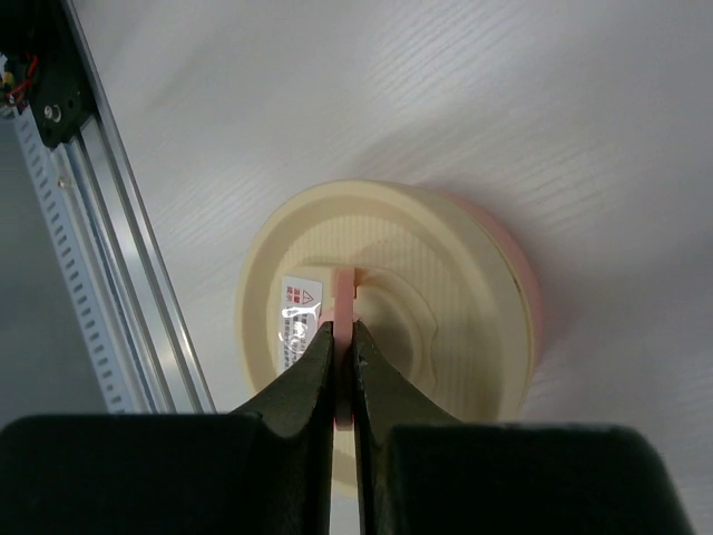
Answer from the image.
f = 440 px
- Estimate the camera's range to the point at (x=160, y=353). Measure in cm. Use a full sentence.
- The point at (x=160, y=353) lies at roughly 32.2 cm from the camera.
- Assess if the point at (x=172, y=161) is at a larger distance from the camera than the point at (x=343, y=240).
- yes
- What distance is the point at (x=465, y=284) from the camera at? Measure in cm. Use a full sentence.
- The distance from the camera to the point at (x=465, y=284) comes out to 13.9 cm.
- What is the depth value of the point at (x=526, y=339)? Measure in cm. Use a full sentence.
- The point at (x=526, y=339) lies at roughly 14.1 cm from the camera.
